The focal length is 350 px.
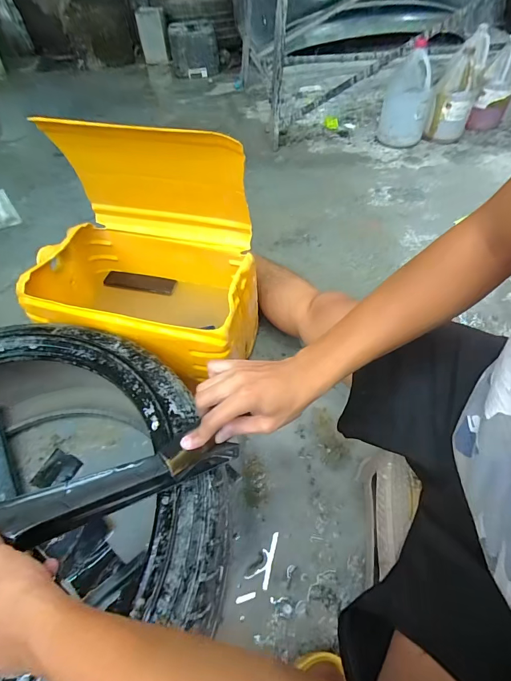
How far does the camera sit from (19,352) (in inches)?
21.16

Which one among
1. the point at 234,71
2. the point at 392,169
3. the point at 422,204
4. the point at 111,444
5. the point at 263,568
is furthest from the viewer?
the point at 234,71

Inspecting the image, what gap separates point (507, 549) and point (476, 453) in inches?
2.92

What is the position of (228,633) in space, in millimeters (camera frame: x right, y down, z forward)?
(-37, 409, 493)

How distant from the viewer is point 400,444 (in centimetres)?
41.0

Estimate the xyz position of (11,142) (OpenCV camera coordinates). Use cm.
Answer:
(-138.8, -112.8, 200.8)

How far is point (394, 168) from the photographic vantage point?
129.1 cm

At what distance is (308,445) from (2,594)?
505mm

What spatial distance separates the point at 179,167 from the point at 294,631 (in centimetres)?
73.7

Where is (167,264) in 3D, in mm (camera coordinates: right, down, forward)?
(-193, -167, 772)

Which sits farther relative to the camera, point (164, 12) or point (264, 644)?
point (164, 12)

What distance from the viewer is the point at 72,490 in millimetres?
358

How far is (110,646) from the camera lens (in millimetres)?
196

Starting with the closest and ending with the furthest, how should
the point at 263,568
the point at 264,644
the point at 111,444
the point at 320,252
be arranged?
the point at 264,644, the point at 263,568, the point at 111,444, the point at 320,252

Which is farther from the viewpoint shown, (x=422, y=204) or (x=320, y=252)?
(x=422, y=204)

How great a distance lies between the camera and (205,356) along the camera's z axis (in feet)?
1.906

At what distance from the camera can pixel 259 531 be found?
1.922ft

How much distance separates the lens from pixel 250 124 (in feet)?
5.150

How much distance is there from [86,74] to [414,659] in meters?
2.842

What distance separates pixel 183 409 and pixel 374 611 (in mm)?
297

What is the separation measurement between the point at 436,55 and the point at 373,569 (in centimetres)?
212.6

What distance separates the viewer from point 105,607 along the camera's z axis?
518 mm
